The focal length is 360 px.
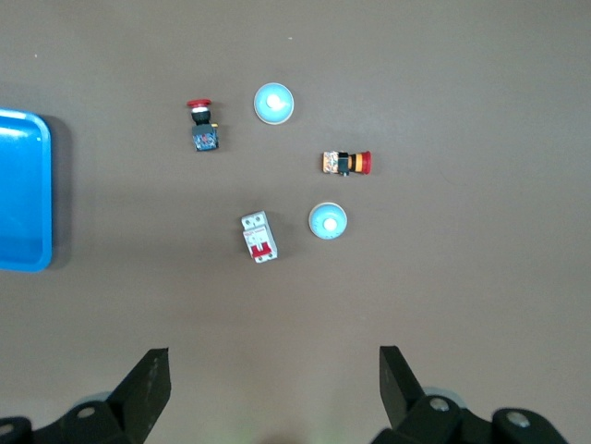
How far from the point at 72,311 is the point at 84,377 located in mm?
136

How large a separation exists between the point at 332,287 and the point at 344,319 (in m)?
0.067

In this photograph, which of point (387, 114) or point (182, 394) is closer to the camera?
point (387, 114)

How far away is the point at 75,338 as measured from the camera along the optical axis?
2.160 ft

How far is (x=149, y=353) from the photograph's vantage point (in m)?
0.143

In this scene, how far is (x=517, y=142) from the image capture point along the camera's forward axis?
599 millimetres

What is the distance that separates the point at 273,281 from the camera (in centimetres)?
64.2

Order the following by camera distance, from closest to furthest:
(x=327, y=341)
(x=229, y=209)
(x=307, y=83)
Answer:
1. (x=307, y=83)
2. (x=229, y=209)
3. (x=327, y=341)

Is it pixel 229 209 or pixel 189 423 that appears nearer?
pixel 229 209

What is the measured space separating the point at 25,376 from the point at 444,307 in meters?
0.799

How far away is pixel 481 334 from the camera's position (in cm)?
66.6

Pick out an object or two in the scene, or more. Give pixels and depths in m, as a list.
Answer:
- white circuit breaker (258, 238): 0.560 m
- selector switch (347, 163): 0.577 m
- red-capped push button (202, 128): 0.562 m
- brown table (461, 82): 0.579 m
- blue tray (27, 198): 0.605 m

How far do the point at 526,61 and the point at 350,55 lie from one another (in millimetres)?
287

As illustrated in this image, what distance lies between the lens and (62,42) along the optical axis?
0.562 meters

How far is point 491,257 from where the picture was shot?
2.091 ft

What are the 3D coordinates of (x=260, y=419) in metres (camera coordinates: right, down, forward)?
(-0.072, 0.383, 0.695)

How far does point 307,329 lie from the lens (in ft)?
2.167

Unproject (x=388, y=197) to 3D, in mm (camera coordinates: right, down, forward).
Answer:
(156, -45, 615)
